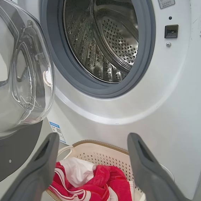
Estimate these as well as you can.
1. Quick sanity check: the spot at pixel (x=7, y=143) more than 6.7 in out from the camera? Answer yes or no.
yes
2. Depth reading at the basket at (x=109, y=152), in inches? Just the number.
23.4
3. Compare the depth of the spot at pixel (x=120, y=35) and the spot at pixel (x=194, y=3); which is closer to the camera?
spot at pixel (x=194, y=3)
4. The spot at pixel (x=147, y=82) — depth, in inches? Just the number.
16.5
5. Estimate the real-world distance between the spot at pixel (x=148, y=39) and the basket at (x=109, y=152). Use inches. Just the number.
15.3
